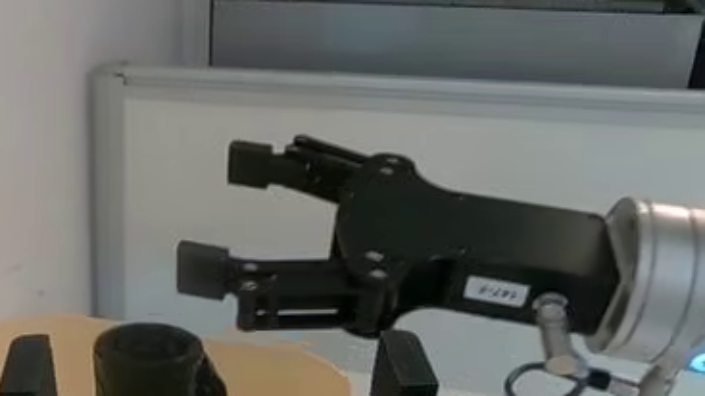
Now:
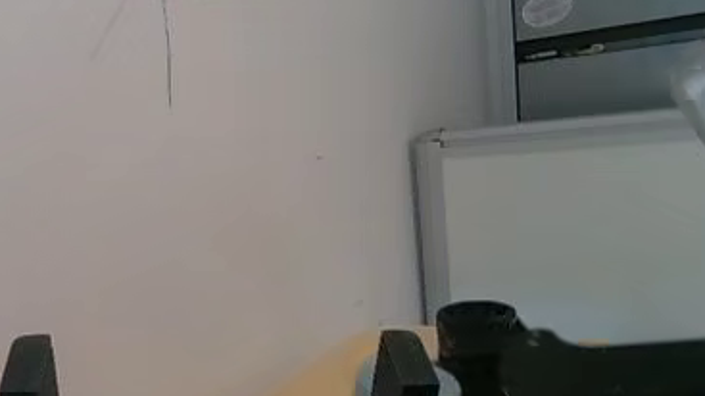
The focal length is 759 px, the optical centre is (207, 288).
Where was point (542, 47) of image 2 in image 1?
out of view
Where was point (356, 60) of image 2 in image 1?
out of view
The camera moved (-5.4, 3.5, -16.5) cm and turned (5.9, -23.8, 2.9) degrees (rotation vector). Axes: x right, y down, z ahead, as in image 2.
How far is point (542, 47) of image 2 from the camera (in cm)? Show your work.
In image 1: out of view, so can't triangulate
Depth by eye ≈ 135.7 cm
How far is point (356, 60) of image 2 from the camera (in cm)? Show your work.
In image 1: out of view, so can't triangulate
Depth by eye ≈ 88.4 cm
